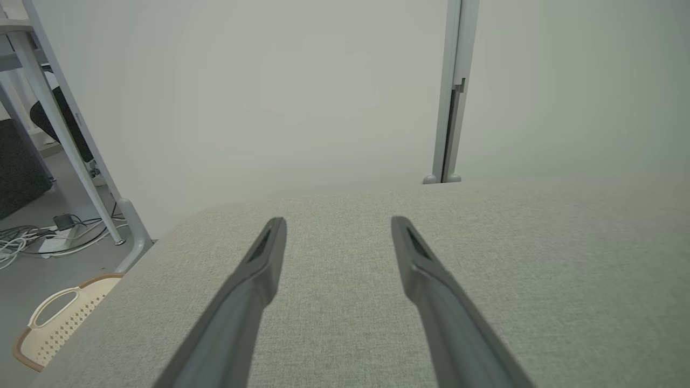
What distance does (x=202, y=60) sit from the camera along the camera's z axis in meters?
0.634

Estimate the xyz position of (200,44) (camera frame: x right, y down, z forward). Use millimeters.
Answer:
(-355, -390, 618)

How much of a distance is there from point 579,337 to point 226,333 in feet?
0.863

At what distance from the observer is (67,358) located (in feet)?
0.735

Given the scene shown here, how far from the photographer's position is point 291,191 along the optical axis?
80.6cm

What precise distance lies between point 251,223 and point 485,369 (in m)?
0.384

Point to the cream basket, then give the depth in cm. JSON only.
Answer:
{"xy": [59, 318], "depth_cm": 52.9}

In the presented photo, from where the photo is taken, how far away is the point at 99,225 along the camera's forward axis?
1137mm

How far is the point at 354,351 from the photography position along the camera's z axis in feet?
0.670

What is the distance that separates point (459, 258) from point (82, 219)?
1643mm

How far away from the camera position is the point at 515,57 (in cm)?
64.3

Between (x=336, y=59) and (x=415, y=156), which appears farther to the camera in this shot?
(x=415, y=156)

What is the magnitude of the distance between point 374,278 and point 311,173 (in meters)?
0.566

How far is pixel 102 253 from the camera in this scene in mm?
970

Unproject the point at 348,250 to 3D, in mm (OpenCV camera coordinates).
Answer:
(2, 54, 311)

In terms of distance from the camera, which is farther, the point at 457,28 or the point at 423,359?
the point at 457,28

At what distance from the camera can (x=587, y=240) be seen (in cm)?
29.3

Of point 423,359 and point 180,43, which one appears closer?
point 423,359
